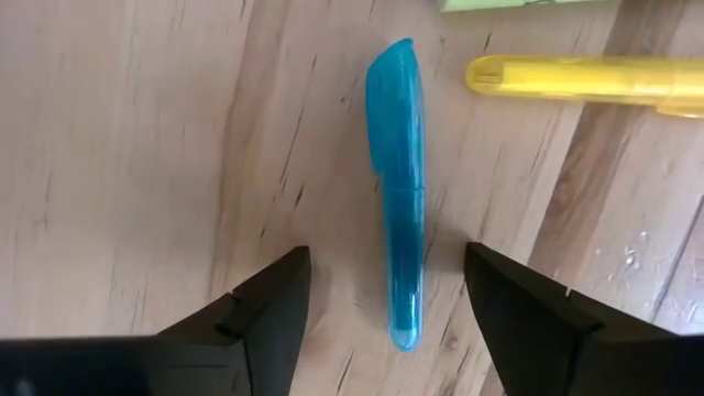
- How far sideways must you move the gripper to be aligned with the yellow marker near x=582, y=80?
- right: 4.3 centimeters
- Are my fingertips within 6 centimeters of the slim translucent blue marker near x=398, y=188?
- yes
